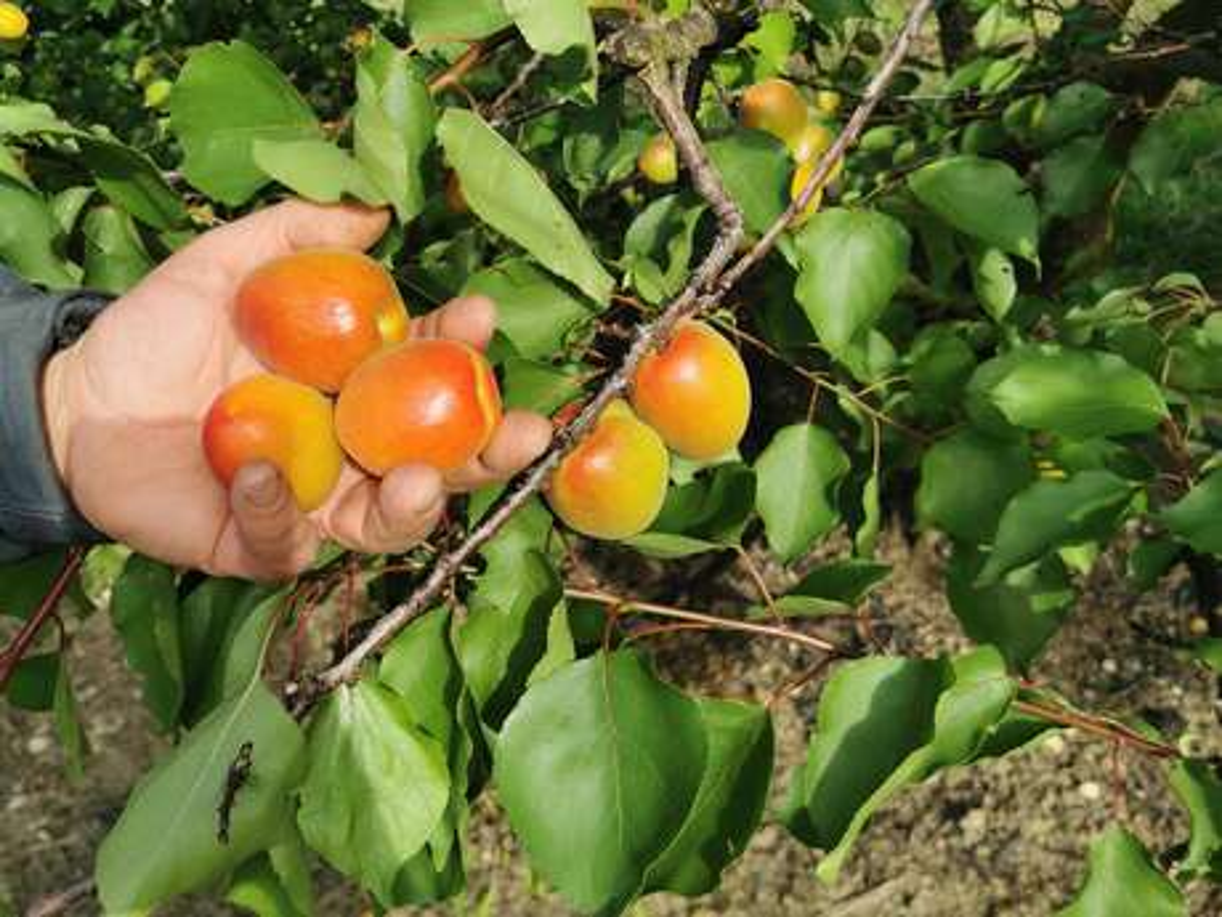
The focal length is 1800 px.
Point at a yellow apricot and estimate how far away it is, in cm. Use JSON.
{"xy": [612, 477], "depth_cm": 55.0}
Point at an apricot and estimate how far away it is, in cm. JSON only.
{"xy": [320, 314], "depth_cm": 54.6}
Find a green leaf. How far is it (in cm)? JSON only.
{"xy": [604, 772], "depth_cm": 48.8}
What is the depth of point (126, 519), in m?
0.57
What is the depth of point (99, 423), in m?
0.58
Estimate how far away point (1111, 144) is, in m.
0.68
